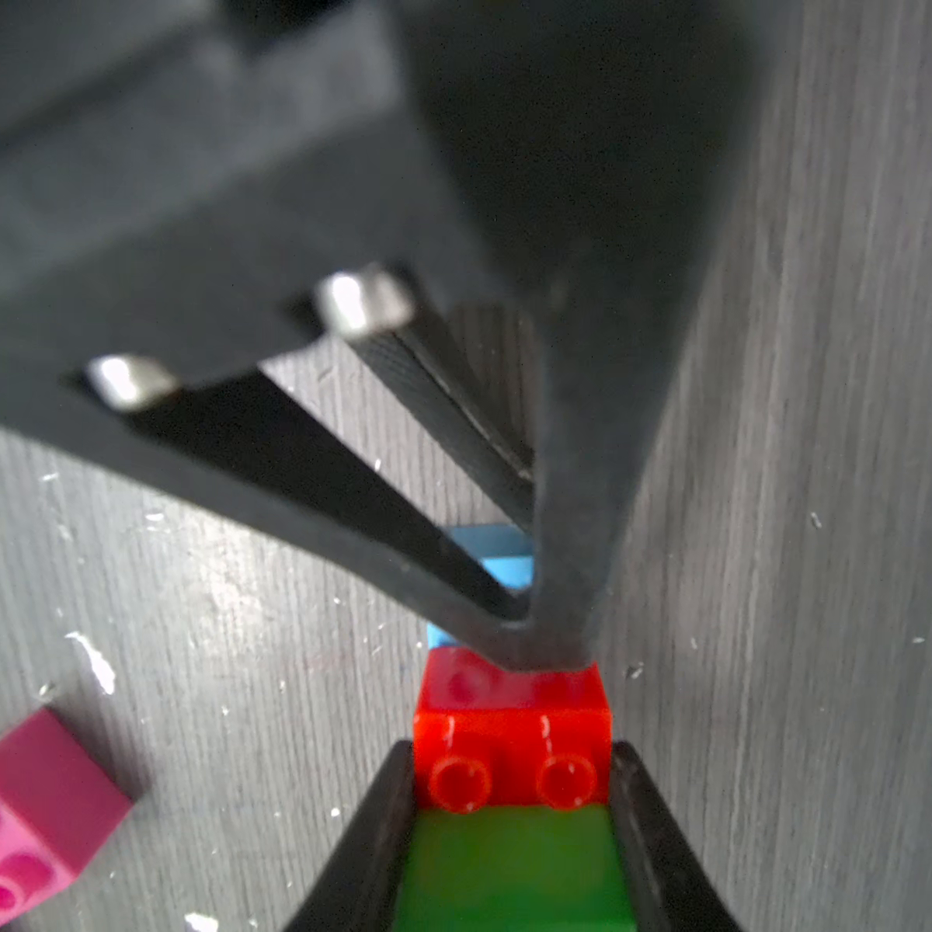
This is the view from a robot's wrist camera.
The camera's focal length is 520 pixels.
Q: Which side of the fingers is the green brick seen at x=504, y=865 on, and how far over?
A: 4 millimetres to the left.
Q: How far into the scene is the green brick seen at x=504, y=865, counting from the camera?
A: ~73 millimetres.
